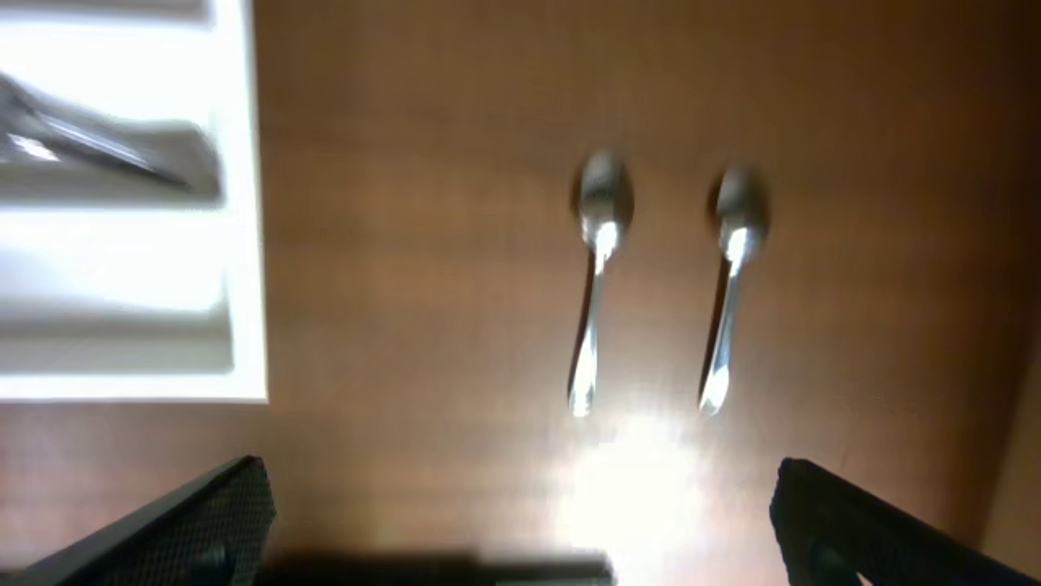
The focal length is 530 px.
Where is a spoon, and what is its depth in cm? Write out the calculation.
Position in the image: (742, 218)
Edge pixels: (728, 389), (746, 170)
Span in pixels = √((746 - 728)² + (389 - 170)²) = 220 px
Physical span ≈ 17.4 cm
Distance from the camera = focal length · physical span / span in pixels = 530 · 17.4 / 220 = 41.9 cm
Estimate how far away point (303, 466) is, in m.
0.401
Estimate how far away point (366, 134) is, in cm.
36.0
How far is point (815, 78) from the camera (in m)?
0.388
